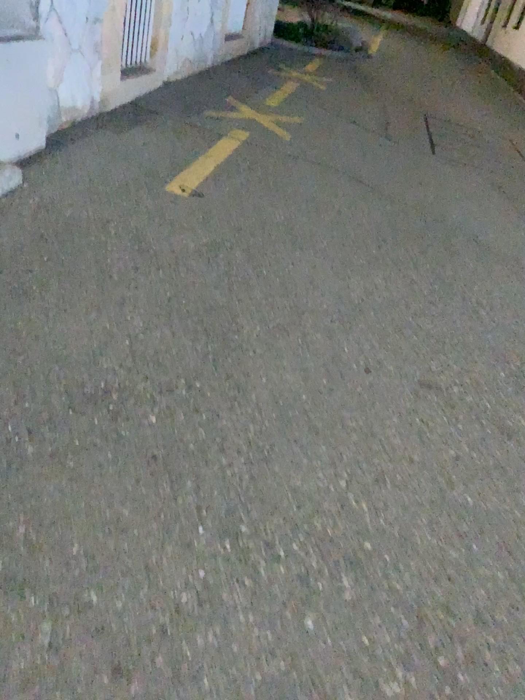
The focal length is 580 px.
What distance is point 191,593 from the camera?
140 cm

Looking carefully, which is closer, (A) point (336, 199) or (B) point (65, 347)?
(B) point (65, 347)

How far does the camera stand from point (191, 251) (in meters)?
2.87

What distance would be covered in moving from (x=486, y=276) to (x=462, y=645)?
8.26 feet

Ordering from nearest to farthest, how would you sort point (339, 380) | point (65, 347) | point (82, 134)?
point (65, 347) < point (339, 380) < point (82, 134)

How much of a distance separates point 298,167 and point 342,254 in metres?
1.40

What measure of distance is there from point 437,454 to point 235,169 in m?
2.65

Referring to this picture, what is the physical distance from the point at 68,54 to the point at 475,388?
10.3ft

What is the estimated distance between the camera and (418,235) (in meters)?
3.83

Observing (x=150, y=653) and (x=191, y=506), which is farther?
(x=191, y=506)

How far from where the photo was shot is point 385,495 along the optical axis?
5.97 feet

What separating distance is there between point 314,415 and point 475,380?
866 millimetres

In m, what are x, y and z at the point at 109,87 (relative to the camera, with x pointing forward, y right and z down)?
(4.43, -1.16, -1.94)

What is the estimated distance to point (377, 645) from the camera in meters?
1.40

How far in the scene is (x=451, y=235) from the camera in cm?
399

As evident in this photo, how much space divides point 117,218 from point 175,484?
5.69 ft

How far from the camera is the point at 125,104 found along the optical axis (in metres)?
4.73

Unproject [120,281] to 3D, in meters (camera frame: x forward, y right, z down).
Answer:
(2.48, -0.60, -0.26)

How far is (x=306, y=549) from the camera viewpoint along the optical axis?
62.2 inches

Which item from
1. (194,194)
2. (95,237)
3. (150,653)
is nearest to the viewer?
(150,653)

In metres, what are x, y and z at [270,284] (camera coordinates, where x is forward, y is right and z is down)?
(2.78, 0.04, -0.28)

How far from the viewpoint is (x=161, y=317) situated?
2.33 m

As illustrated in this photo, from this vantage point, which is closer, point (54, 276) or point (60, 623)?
point (60, 623)
